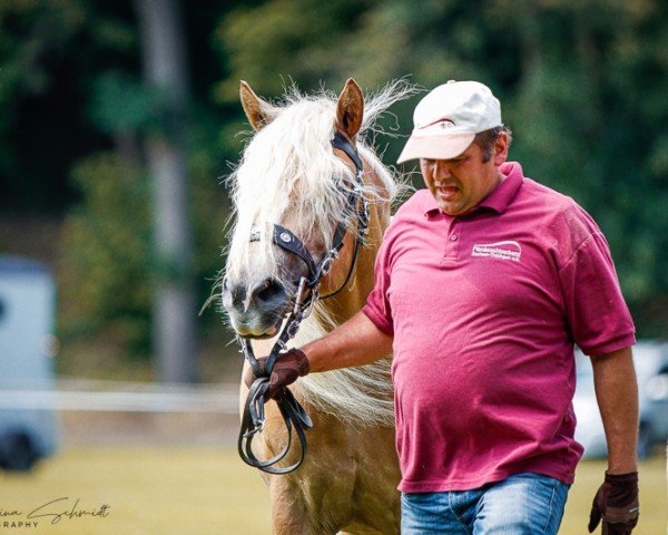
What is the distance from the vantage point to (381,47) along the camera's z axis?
43875mm

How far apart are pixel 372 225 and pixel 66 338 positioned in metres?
44.3

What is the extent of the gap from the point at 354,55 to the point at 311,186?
122ft

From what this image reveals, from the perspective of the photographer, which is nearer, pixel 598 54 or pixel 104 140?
pixel 598 54

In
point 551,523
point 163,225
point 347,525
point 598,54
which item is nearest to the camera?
point 551,523

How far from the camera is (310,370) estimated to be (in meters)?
8.47

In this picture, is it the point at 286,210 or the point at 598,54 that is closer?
the point at 286,210

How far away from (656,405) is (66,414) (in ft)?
50.3

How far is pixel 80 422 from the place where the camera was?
1900 inches

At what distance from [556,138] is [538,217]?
1397 inches

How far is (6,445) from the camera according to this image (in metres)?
32.8

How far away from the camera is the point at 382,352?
860 cm

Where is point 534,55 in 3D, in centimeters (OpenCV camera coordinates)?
(346, -365, 4394)

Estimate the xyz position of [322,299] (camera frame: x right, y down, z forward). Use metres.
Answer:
(-0.04, 0.11, 9.06)

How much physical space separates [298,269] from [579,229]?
997 mm

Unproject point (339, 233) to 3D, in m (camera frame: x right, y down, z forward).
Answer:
(0.02, -0.11, 8.50)

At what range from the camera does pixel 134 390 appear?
4962cm

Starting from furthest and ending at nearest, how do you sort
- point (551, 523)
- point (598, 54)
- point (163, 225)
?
point (163, 225) > point (598, 54) > point (551, 523)

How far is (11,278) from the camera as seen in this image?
35594mm

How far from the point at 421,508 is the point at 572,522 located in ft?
40.3

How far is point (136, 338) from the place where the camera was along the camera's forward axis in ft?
175

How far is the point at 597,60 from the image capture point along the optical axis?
43.6m
